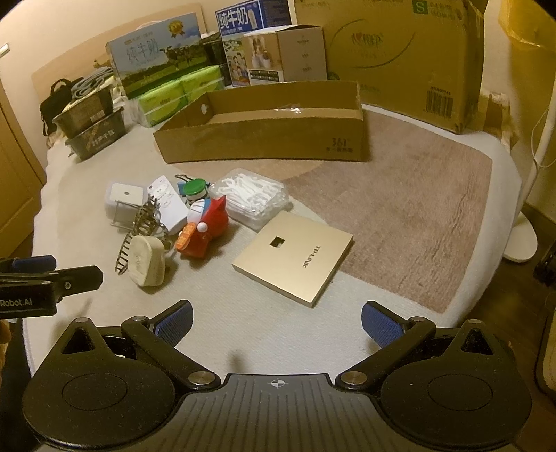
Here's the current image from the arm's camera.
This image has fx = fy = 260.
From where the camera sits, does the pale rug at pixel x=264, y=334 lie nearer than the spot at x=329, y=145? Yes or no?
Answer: Yes.
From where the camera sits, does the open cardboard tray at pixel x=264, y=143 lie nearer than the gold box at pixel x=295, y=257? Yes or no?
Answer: No.
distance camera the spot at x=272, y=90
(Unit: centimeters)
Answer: 48.6 centimeters.
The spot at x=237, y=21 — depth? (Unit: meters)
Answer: 0.519 meters.
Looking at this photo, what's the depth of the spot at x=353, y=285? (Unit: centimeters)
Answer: 22.0 centimeters.
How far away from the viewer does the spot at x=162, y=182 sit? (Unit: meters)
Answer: 0.365 meters.
